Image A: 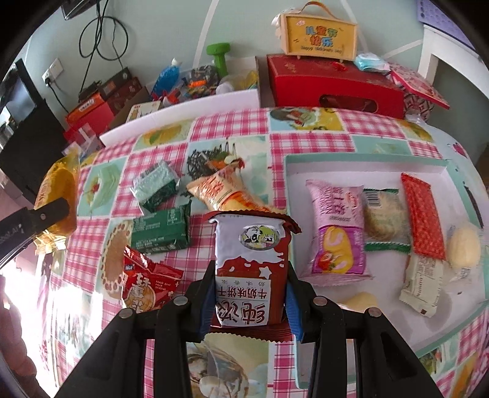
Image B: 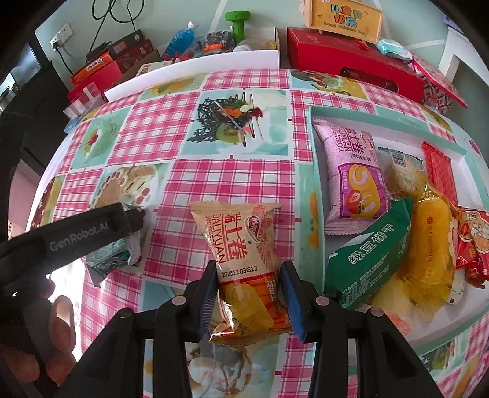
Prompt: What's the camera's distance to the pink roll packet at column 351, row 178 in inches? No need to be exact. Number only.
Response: 5

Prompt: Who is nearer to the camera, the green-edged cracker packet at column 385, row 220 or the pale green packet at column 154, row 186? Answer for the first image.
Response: green-edged cracker packet

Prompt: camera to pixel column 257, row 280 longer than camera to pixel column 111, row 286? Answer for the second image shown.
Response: no

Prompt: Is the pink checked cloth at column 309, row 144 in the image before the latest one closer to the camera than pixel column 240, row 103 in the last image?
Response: no

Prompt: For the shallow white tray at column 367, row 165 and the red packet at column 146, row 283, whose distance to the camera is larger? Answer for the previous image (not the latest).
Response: shallow white tray

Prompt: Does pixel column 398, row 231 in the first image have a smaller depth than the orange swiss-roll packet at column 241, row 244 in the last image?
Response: no

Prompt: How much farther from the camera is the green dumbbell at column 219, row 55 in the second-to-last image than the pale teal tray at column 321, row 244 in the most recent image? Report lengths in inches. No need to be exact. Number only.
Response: 11

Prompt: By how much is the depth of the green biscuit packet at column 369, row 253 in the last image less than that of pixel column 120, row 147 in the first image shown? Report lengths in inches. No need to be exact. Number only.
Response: 8

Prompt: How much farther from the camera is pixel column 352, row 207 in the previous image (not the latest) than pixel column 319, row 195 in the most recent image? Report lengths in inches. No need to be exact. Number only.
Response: 1

